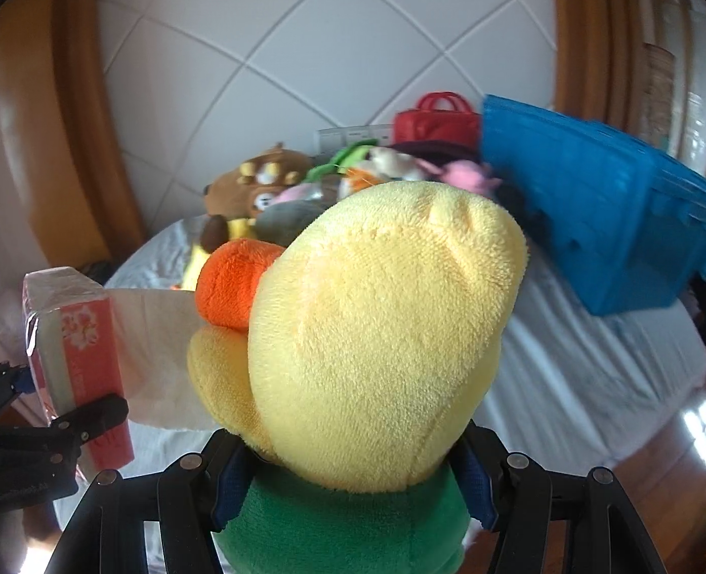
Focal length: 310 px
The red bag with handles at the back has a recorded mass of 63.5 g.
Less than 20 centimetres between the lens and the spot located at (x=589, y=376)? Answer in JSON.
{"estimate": false}
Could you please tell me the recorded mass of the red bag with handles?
The recorded mass of the red bag is 63.5 g.
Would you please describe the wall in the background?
The wall is covered in pale tiles laid in a diagonal pattern.
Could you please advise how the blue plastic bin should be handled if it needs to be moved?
Grip it firmly by its rim or sides and keep it steady so that it doesn't tip.
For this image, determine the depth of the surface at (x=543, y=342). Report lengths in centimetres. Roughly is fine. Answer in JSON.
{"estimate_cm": 40}
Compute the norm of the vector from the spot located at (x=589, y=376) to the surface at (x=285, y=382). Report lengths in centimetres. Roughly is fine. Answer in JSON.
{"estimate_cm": 46}
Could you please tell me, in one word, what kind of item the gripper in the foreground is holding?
Plush
